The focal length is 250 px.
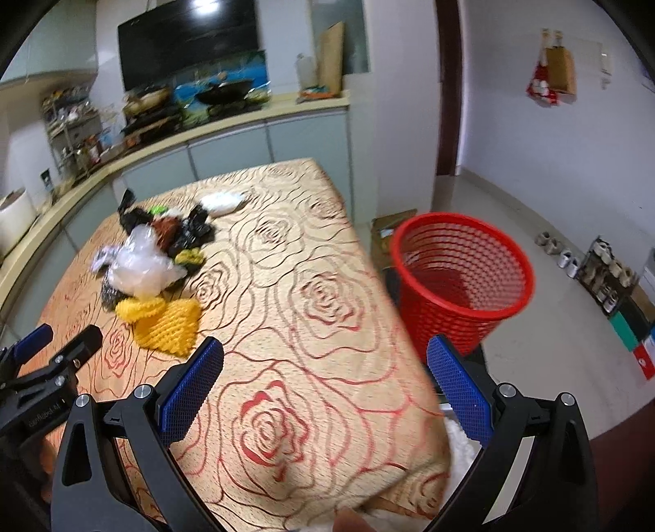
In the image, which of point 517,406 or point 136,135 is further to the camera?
point 136,135

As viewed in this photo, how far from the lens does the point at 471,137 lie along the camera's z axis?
178.5 cm

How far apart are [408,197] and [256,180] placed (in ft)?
2.643

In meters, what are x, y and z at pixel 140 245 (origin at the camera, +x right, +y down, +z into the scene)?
(-0.197, -0.025, 0.215)

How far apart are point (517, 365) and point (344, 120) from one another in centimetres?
132.3

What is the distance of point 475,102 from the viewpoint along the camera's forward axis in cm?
154.1

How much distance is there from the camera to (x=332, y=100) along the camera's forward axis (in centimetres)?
95.4

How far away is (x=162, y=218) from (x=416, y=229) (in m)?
0.397

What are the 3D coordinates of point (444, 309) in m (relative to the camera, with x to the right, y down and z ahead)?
(0.123, 0.042, 0.238)

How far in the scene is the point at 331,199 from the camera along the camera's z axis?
40.9cm

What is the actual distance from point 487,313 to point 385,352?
0.402ft

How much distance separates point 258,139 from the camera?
97.9 centimetres

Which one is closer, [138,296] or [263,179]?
[138,296]

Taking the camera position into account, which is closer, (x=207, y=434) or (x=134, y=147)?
(x=207, y=434)

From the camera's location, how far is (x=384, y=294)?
0.249 meters

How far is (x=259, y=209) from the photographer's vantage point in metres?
0.408

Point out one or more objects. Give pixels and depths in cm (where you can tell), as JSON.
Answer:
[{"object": "clear plastic bag", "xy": [141, 266]}, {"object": "rack", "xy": [602, 274]}, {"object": "white wad", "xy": [221, 203], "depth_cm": 39.5}, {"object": "red mesh basket", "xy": [463, 282]}]

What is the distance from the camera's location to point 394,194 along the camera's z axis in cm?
107.2
